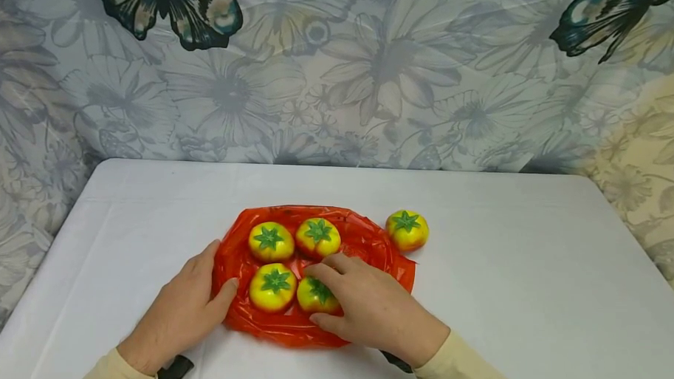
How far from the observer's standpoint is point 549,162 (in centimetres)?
79.2

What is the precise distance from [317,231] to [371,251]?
9.3 cm

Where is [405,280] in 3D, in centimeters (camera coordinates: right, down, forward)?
(10.0, 14.9, 51.9)

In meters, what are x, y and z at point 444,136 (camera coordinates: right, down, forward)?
(0.192, -0.106, 0.640)

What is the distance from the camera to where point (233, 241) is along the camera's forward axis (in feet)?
1.61

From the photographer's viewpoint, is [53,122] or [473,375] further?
[53,122]

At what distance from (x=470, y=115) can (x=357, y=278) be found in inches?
15.44

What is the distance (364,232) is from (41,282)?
491 mm

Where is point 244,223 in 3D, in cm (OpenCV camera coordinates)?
(-14.2, 5.8, 52.2)

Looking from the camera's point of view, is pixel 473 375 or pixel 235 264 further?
pixel 235 264

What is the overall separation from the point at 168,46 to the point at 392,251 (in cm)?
45.3

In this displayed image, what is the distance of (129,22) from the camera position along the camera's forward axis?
426 millimetres

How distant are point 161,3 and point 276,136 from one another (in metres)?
0.29

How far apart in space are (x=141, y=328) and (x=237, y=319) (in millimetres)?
117

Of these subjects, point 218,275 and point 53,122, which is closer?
point 218,275

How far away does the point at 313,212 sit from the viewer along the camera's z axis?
1.922ft

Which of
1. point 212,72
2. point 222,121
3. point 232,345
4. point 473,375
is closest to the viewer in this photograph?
point 473,375

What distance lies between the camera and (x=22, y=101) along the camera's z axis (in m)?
0.48

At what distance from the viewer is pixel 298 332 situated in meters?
0.45

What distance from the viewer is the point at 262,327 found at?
43.6cm

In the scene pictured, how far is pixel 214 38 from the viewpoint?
463 millimetres

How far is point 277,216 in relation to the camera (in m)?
0.58

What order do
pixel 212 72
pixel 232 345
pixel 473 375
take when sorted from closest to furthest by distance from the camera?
1. pixel 473 375
2. pixel 232 345
3. pixel 212 72
